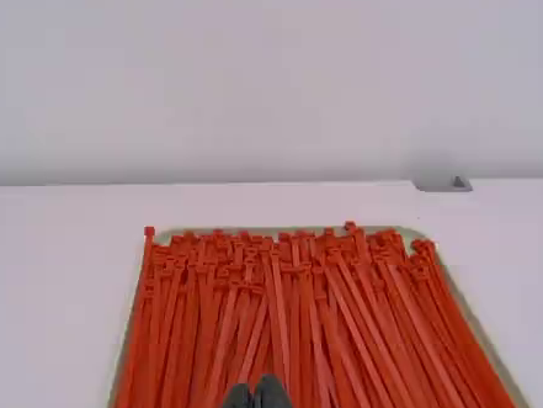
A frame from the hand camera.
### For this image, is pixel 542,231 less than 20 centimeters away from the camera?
No.

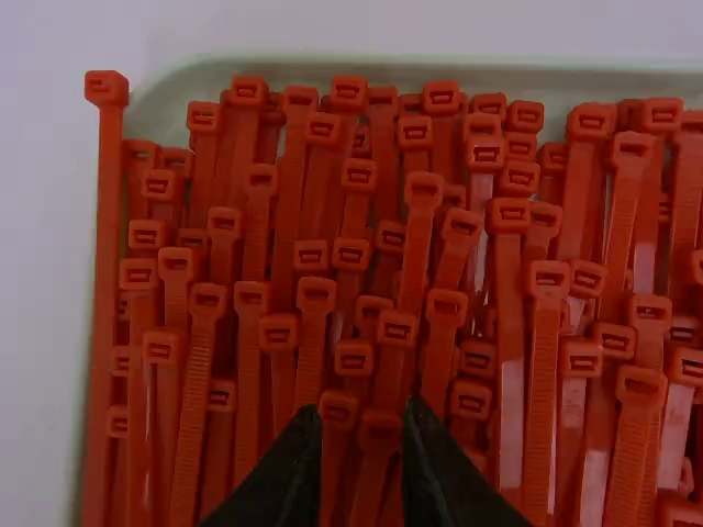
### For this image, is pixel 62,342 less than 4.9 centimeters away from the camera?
No.

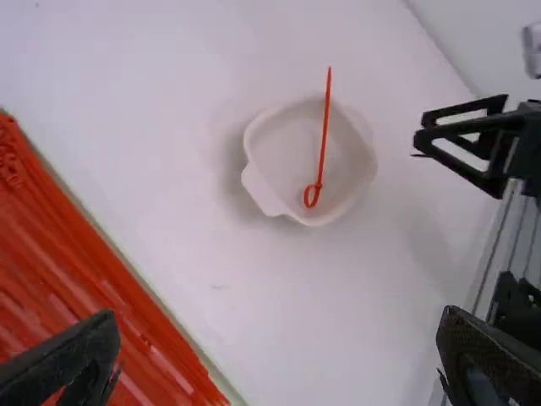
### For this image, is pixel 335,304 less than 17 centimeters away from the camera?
No.

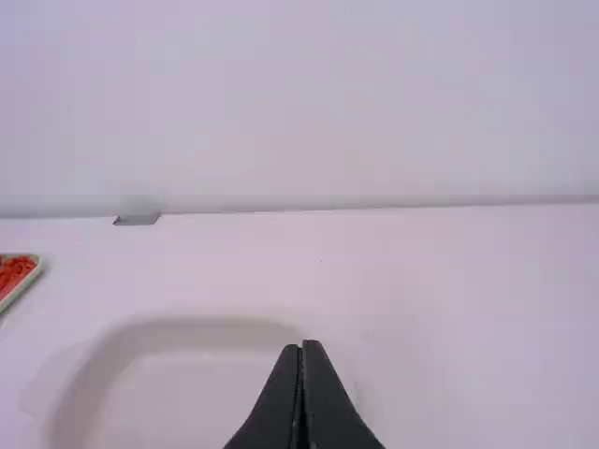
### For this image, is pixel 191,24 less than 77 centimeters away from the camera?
Yes.

